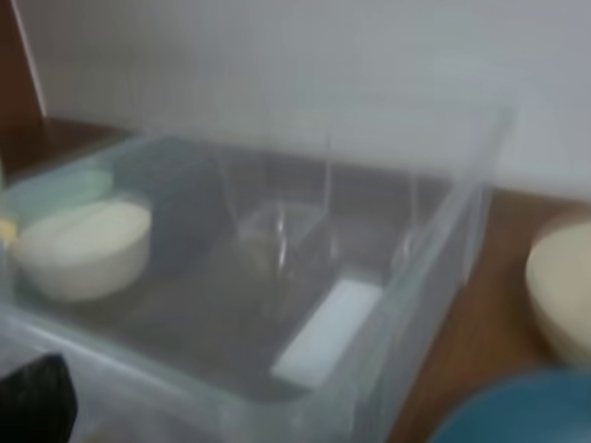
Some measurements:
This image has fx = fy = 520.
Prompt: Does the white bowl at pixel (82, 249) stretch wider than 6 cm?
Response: Yes

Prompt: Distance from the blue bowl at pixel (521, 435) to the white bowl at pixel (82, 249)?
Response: Estimated: 31.1 cm.

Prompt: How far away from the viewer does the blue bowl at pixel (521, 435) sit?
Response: Its depth is about 26.8 cm.

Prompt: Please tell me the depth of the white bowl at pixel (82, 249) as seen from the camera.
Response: It's 37.8 cm away.

